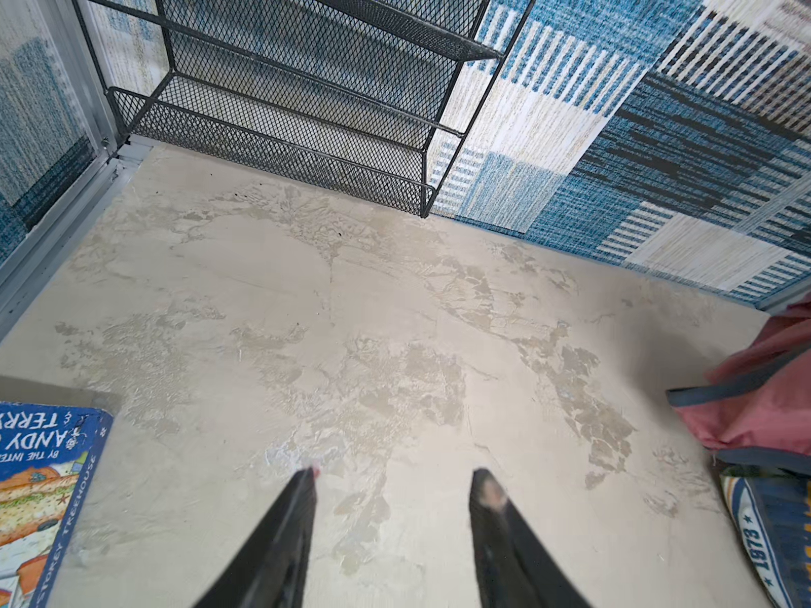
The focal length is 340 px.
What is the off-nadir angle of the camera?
38 deg
